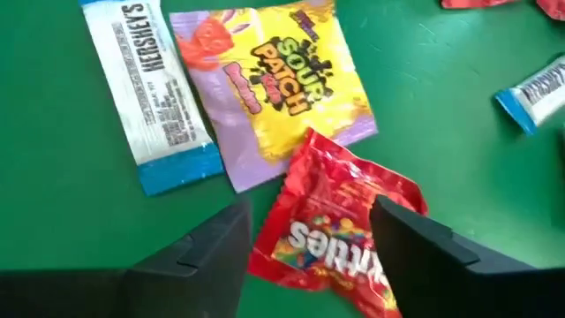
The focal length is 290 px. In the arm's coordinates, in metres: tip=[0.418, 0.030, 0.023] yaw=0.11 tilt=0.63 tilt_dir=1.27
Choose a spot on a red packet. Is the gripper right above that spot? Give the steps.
Red packet: pixel (312, 254)
Spot straight below the gripper: (296, 211)
Offset right in the image ≈ 0.009 m
Offset up in the image ≈ -0.019 m
Image right, in the arm's axes = (cos(yaw), sin(yaw)) = (cos(0.11), sin(0.11)) = (0.994, 0.110)
Image up, in the arm's axes = (-sin(yaw), cos(yaw)) = (-0.110, 0.994)
Move = offset right × image right + offset up × image up = 0.009 × (0.994, 0.110) + (-0.019) × (-0.110, 0.994) = (0.011, -0.018) m
New position = tip + move = (0.418, 0.030) + (0.011, -0.018) = (0.429, 0.012) m
Length of the move = √(0.011² + (-0.018)²) = 0.021 m
Lined up (within 0.02 m)? 0.021 ≥ 0.02, so no
